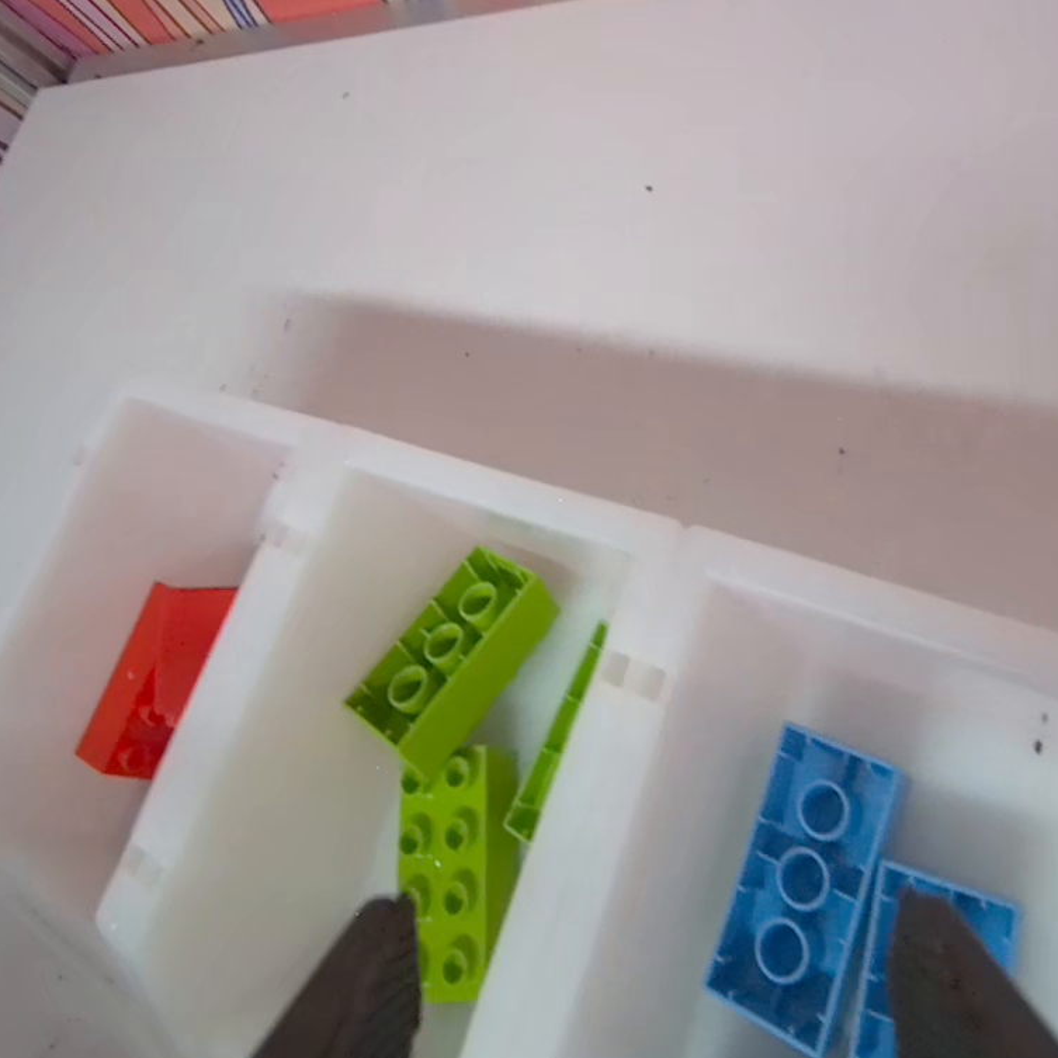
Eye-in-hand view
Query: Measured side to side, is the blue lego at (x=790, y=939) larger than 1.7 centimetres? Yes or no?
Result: yes
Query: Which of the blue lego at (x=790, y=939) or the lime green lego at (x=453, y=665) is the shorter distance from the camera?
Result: the blue lego
